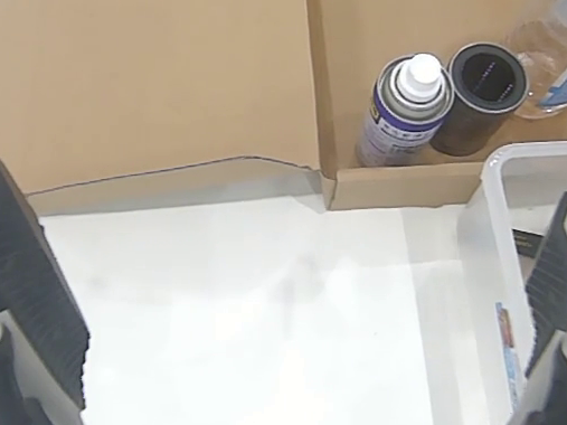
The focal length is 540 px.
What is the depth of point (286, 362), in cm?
33.9
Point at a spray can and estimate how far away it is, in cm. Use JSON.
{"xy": [409, 107], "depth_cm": 29.2}
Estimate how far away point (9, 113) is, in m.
0.380
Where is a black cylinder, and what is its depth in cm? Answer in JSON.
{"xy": [489, 79], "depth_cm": 33.9}
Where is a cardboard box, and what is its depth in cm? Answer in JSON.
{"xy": [190, 13], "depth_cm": 37.4}
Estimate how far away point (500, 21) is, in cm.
42.5
